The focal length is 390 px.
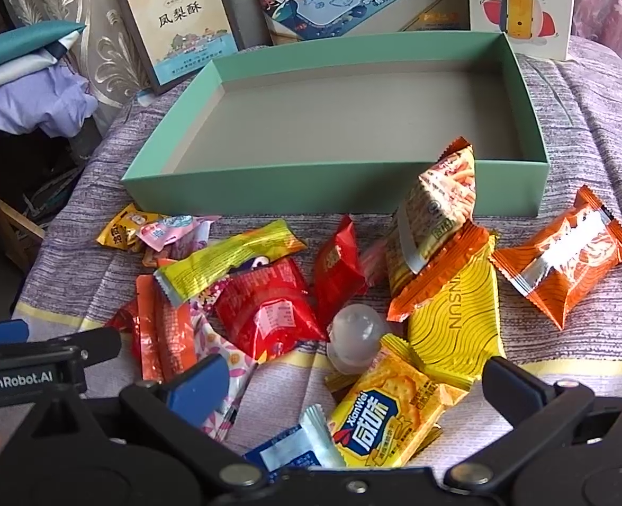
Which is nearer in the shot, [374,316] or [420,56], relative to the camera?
[374,316]

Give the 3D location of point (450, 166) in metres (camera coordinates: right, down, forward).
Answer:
(0.086, -0.055, 0.231)

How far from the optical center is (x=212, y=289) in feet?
0.939

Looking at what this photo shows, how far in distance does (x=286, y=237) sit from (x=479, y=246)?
0.496 feet

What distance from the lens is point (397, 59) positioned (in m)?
0.431

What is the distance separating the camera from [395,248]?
0.241m

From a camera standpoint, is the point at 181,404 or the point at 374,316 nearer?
the point at 181,404

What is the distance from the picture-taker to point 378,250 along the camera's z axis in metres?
0.274

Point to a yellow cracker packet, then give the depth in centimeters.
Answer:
(385, 418), 19.8 centimeters

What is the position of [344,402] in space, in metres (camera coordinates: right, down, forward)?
(0.018, 0.085, 0.213)

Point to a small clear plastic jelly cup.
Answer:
(355,333)

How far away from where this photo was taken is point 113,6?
50.1 cm

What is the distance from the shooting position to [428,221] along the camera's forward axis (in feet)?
0.689

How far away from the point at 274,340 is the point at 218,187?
15.0 cm

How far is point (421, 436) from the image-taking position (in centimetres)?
18.8

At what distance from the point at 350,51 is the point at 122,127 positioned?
1.122 feet

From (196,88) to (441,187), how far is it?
0.373m

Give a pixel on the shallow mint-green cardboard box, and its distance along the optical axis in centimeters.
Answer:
(340, 190), 31.1 centimeters

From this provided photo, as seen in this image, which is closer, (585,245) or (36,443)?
(36,443)

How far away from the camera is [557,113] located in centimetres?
33.9
